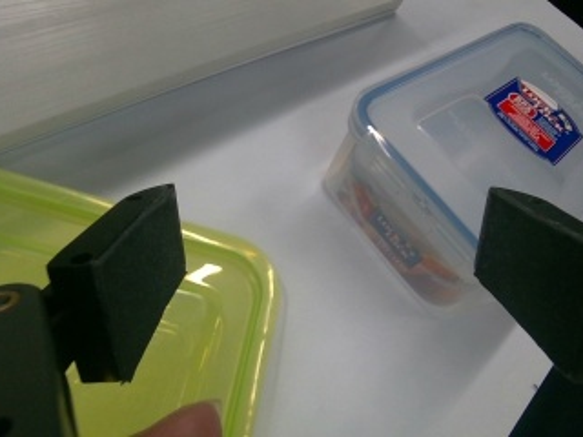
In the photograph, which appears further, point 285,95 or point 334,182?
point 285,95

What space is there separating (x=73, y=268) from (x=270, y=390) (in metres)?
0.136

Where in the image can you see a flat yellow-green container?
[219,301]

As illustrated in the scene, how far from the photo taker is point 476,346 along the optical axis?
22.0 cm

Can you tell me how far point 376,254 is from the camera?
233 millimetres

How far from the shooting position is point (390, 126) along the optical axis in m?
0.190

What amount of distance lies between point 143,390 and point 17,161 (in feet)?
0.437

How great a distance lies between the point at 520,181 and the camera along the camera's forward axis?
7.75 inches

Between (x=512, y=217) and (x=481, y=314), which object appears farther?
(x=481, y=314)

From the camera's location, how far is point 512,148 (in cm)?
20.6

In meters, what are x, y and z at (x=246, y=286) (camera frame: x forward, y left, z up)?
(0.158, 0.018, -0.027)

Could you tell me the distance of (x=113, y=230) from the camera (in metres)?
0.082

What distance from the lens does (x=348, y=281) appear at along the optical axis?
0.220 metres

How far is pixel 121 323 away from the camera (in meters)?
0.078

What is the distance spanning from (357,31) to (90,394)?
318 millimetres

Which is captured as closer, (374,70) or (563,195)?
(563,195)

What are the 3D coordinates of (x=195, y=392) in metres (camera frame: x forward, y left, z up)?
(0.174, 0.042, -0.076)

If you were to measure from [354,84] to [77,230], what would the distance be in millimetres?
225
